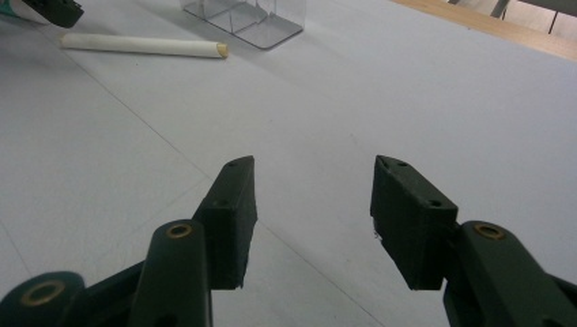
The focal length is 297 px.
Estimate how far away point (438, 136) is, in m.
0.203
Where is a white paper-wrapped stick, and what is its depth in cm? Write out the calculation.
Location: (143, 45)
Edges: (60, 40), (227, 51)
Size in pixels = √((227 - 60)² + (51 - 40)²) = 167 px
Physical size ≈ 14.5 cm
Depth = focal length · physical size / size in pixels = 297 · 14.5 / 167 = 25.8 cm
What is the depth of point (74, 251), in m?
0.146
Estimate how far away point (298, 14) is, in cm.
27.2
